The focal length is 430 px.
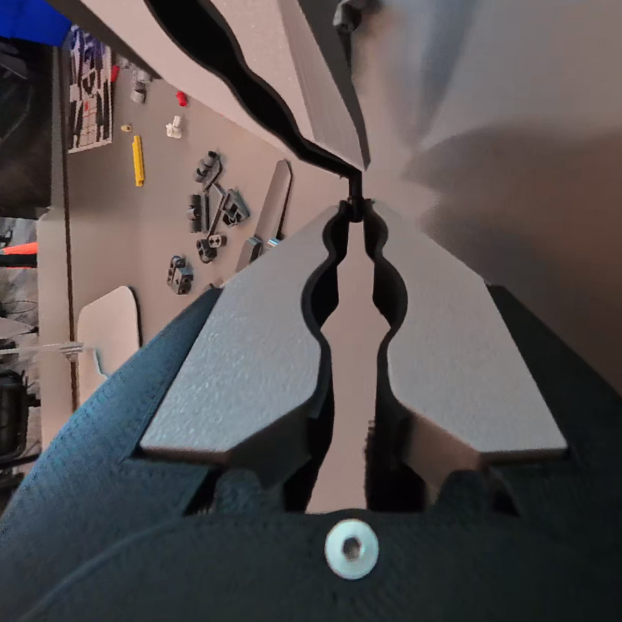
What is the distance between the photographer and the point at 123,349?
0.399 meters

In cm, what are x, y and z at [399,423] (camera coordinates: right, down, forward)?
(1.5, 1.7, 7.2)

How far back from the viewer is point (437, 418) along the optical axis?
0.069 meters

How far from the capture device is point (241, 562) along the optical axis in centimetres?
5.4

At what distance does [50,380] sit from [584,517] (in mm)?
661

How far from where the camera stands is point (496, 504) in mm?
62

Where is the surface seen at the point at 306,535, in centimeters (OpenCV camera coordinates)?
(0.0, 2.5, 5.5)

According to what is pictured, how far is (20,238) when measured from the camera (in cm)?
490.1

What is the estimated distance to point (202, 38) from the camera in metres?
0.118

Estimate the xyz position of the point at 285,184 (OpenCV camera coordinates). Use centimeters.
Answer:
(-1.1, -6.7, 21.7)

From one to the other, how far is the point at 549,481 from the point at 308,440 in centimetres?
3.7

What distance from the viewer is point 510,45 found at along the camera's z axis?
0.408ft

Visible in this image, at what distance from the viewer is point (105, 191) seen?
0.432m

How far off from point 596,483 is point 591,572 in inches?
0.56

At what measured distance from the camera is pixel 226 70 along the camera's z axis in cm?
11.9
